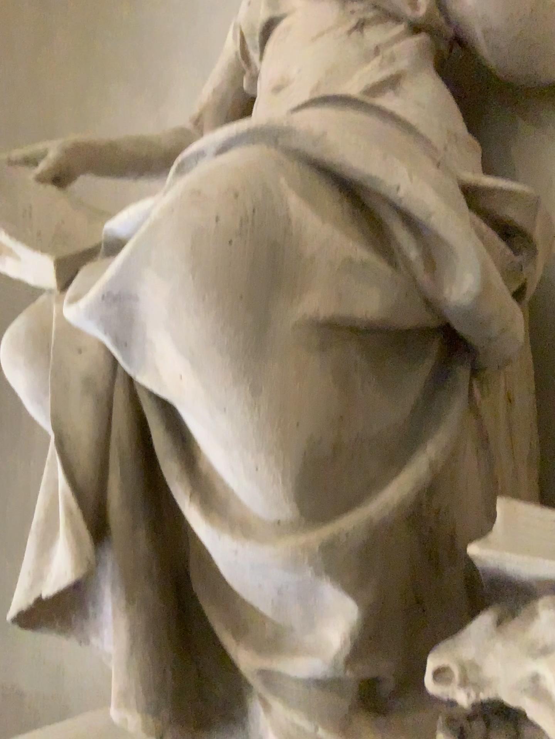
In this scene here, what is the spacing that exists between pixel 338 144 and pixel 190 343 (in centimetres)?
39

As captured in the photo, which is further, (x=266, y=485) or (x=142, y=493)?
(x=142, y=493)

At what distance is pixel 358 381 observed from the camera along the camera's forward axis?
1006 millimetres

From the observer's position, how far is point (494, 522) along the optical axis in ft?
3.89

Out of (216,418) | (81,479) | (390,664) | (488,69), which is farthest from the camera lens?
(488,69)

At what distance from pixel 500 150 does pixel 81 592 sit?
1.78 metres

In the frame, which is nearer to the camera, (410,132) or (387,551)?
(387,551)

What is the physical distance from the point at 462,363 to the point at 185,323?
0.60 m

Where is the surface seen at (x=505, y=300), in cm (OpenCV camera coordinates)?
(41, -12, 112)

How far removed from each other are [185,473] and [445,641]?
0.50 metres

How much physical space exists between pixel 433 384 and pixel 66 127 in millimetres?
2397

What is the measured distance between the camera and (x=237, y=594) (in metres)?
1.12

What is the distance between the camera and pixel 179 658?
1151 millimetres

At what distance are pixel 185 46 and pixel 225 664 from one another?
2.83m

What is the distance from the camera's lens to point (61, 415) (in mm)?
1174

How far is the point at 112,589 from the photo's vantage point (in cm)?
111

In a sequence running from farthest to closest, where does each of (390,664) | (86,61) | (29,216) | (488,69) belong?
(86,61)
(488,69)
(29,216)
(390,664)

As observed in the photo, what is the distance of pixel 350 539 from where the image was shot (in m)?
0.95

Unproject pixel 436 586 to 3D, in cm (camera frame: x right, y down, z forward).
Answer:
(30, 42, 118)

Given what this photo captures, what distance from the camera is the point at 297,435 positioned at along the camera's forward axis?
928 mm

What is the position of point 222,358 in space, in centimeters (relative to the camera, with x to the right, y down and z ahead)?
(-8, -1, 90)

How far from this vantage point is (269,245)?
0.91m

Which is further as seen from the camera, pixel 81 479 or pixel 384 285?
pixel 81 479
